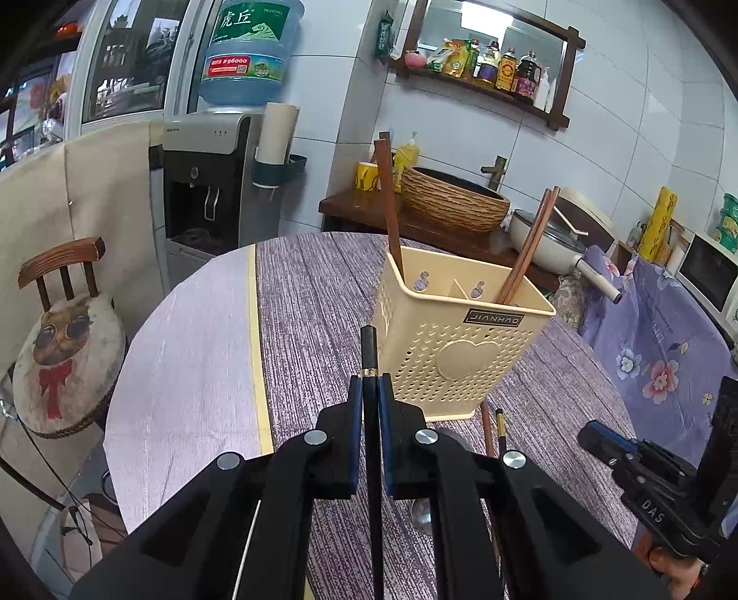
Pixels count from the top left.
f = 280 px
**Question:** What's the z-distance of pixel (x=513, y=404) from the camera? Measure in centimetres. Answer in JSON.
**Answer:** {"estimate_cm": 31.3}

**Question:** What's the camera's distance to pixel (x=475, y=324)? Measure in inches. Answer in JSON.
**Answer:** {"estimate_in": 7.5}

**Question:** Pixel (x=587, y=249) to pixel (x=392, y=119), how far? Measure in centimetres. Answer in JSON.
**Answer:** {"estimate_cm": 93.1}

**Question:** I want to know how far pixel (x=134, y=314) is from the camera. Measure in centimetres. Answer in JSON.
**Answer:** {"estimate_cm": 71.3}

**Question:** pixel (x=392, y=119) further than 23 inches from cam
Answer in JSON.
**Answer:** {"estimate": true}

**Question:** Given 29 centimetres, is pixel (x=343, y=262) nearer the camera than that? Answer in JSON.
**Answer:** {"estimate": false}

